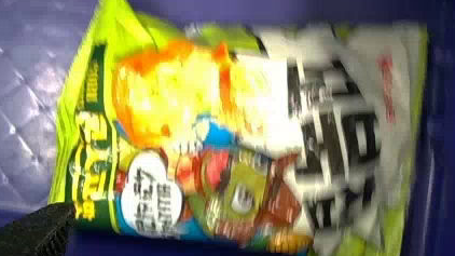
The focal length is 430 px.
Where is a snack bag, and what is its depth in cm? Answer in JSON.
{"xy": [248, 150], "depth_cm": 25.3}
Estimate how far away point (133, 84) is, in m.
0.252
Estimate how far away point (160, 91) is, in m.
0.250
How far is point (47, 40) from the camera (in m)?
0.311
